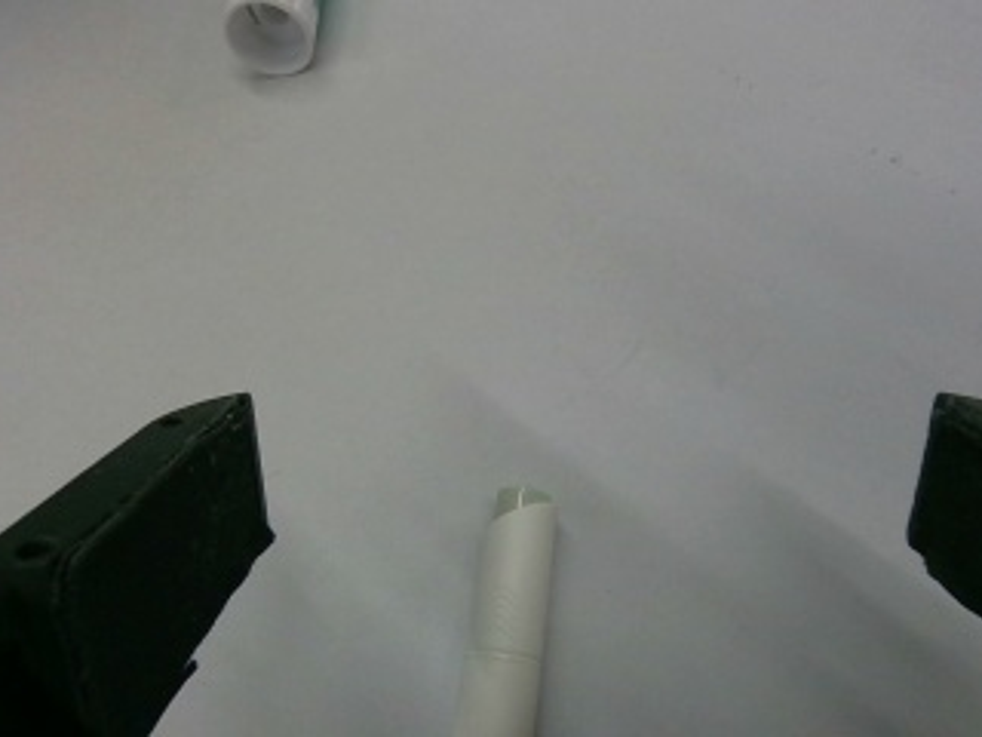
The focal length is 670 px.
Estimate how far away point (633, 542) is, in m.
0.123
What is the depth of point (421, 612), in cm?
12.1
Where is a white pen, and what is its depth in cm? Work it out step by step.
Position in the image: (517, 612)
Endpoints: (476, 608), (548, 621)
Size in the image = sqrt((548 - 476)^2 + (621 - 608)^2) = 73 px
Real size ≈ 1.3 cm
Depth = focal length * real size / size in the image = 670 * 1.3 / 73 = 11.9 cm
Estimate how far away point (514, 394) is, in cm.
14.1
